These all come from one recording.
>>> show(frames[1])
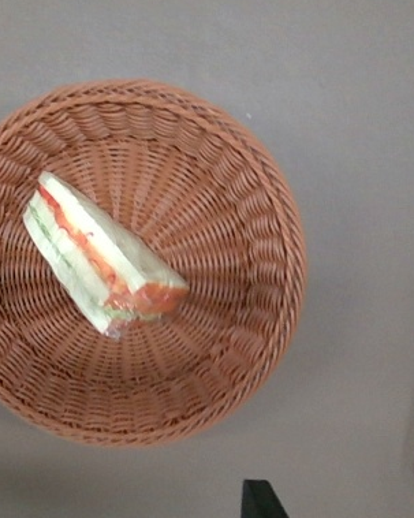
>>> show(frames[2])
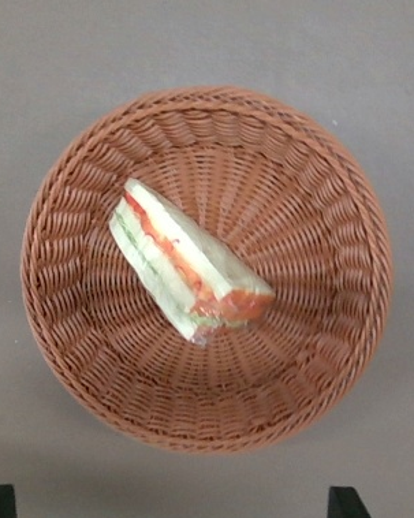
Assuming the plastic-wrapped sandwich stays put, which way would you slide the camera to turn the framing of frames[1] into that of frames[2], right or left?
Left
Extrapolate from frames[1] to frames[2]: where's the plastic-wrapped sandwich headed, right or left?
Right
